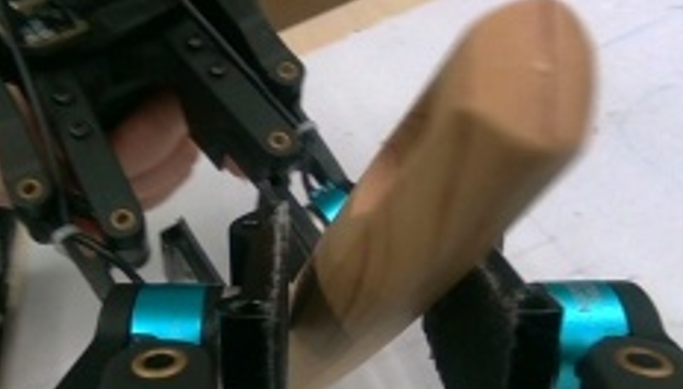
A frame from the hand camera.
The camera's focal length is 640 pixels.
A string stretched from the handle at pixel column 451, row 178 to the surface at column 63, row 328 would measure 0.277 m.
Between the handle at pixel column 451, row 178 and the surface at column 634, row 237, the greater distance from the camera belongs to the surface at column 634, row 237.
Depth-wise, of the surface at column 63, row 328 and the surface at column 540, row 254, the nearer is the surface at column 540, row 254.
